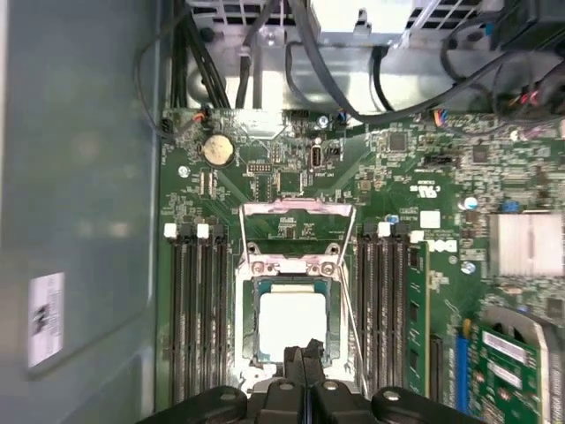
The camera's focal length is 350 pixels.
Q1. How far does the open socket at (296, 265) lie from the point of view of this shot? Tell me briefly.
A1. The camera sees the open socket at (296, 265) at a depth of 23.3 cm.

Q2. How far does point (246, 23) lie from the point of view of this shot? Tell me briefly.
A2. The camera sees point (246, 23) at a depth of 24.6 cm.

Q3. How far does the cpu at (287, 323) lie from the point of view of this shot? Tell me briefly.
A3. The camera sees the cpu at (287, 323) at a depth of 22.8 cm.

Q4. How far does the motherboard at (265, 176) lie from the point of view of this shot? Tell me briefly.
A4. The camera sees the motherboard at (265, 176) at a depth of 24.0 cm.

